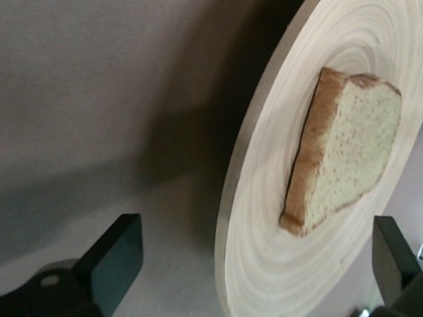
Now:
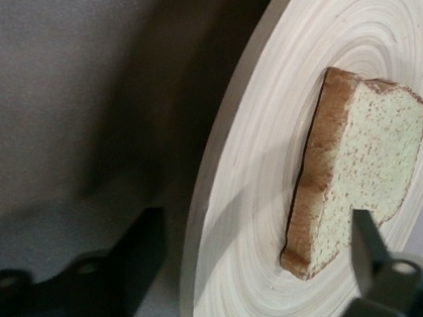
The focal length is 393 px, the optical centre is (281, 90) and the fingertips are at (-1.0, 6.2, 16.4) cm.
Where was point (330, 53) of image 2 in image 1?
[325, 56]
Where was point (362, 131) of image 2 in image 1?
[349, 119]
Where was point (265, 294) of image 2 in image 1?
[268, 248]
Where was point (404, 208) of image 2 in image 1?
[381, 183]
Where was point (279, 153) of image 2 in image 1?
[282, 137]
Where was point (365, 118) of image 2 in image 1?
[351, 109]
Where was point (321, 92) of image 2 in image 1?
[316, 87]
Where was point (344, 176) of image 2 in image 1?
[333, 155]
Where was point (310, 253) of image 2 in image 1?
[304, 216]
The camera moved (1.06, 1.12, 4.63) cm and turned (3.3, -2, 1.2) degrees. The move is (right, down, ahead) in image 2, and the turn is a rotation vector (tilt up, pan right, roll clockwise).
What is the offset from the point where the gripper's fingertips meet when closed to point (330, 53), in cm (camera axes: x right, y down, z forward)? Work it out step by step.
Match in image 1: (325, 56)
Lens distortion: small
With the camera's turn undone = (325, 56) rotated by (-3.3, 2, -1.2) degrees = (338, 78)
Parallax in y = 78 - 53 = 25 px
Pixels from centre = 78 - 90 = -12 px
Depth = (focal length · move down - pixels from centre · move ahead) / parallax = (393 · 1.12 - (-12) · 4.63) / 25 = (440.16 - (-55.56)) / 25 = 495.72 / 25 = 19.8 cm
Right of the camera = (x - centre x) · depth / focal length = (330 - 281) · 19.8 / 393 = 2.5 cm
Down from the camera = (y - centre y) · depth / focal length = (53 - 90) · 19.8 / 393 = -1.9 cm
From the fingertips = (right, down, depth) - fingertips = (2.5, -1.9, 19.8) - (-1.0, 6.2, 16.4) = (3.5, -8.1, 3.4) cm
Would the fingertips close on that exact spot? no
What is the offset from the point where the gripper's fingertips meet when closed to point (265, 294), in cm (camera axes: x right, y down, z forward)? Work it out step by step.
Match in image 1: (268, 248)
Lens distortion: small
With the camera's turn undone = (268, 248) rotated by (-3.3, 2, -1.2) degrees = (285, 275)
Parallax in x = 285 - 265 = 20 px
Pixels from centre = 285 - 281 = 4 px
Depth = (focal length · move right - pixels from centre · move ahead) / parallax = (393 · 1.06 - 4 · 4.63) / 20 = (416.58 - 18.52) / 20 = 398.06 / 20 = 19.9 cm
Right of the camera = (x - centre x) · depth / focal length = (265 - 281) · 19.9 / 393 = -0.8 cm
Down from the camera = (y - centre y) · depth / focal length = (294 - 90) · 19.9 / 393 = 10.3 cm
From the fingertips = (right, down, depth) - fingertips = (-0.8, 10.3, 19.9) - (-1.0, 6.2, 16.4) = (0.2, 4.1, 3.5) cm
Would the fingertips close on that exact spot? no
